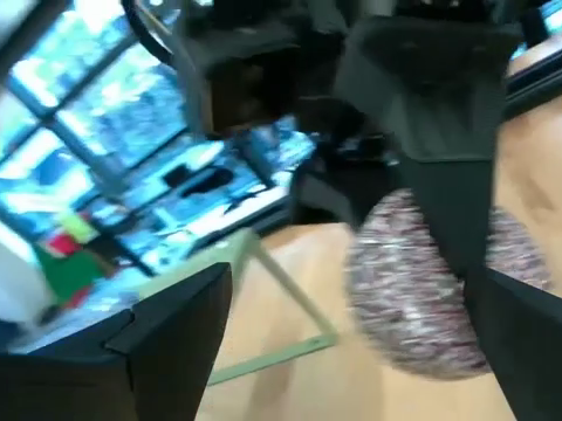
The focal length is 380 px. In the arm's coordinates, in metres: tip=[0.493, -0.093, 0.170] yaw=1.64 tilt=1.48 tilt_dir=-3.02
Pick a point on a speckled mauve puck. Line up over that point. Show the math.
Speckled mauve puck: at (405, 291)
Going straight down, the gripper lands at: (361, 301)
Offset right in the picture ≈ 0.013 m
Offset up in the picture ≈ -0.002 m
Picture right, in the arm's axes = (cos(yaw), sin(yaw)) = (cos(1.64), sin(1.64)) = (-0.069, 0.998)
Picture up, in the arm's axes = (-sin(yaw), cos(yaw)) = (-0.998, -0.069)
Move = offset right × picture right + offset up × picture up = 0.013 × (-0.069, 0.998) + (-0.002) × (-0.998, -0.069) = (0.001, 0.013) m
Goal = tip + move = (0.493, -0.093) + (0.001, 0.013) = (0.494, -0.080) m
Distance to move = √(0.001² + 0.013²) = 0.013 m
Already lined up (within 0.02 m)? 0.013 < 0.02, so yes
